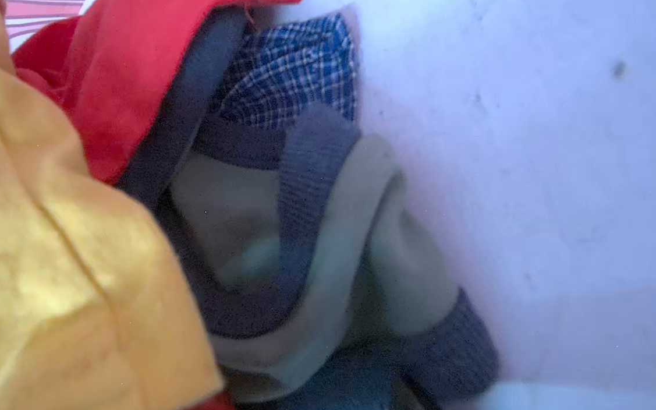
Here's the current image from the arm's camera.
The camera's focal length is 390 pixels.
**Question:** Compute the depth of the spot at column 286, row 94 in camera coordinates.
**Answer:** Close to 13.8 cm.

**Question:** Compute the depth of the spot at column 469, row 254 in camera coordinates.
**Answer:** Close to 10.6 cm.

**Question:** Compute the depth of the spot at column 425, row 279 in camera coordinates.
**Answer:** Close to 9.6 cm.

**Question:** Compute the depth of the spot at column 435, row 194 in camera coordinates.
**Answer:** Close to 11.2 cm.

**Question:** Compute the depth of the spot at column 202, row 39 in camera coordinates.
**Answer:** Close to 11.1 cm.

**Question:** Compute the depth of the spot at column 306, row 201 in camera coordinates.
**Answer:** Close to 9.7 cm.

